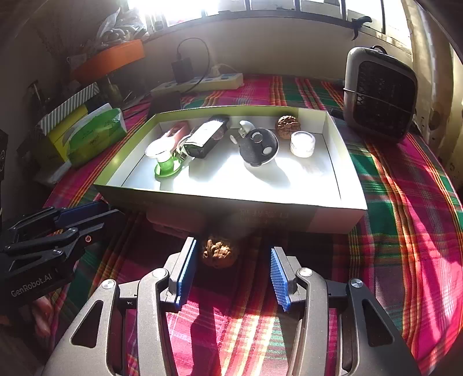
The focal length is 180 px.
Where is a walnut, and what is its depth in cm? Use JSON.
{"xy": [219, 255], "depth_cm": 10.5}
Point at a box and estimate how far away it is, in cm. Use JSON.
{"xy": [315, 193], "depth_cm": 14.8}
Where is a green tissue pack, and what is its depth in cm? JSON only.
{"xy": [105, 130], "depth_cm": 24.8}
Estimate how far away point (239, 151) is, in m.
0.19
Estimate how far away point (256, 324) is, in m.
0.09
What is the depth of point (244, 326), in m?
0.09
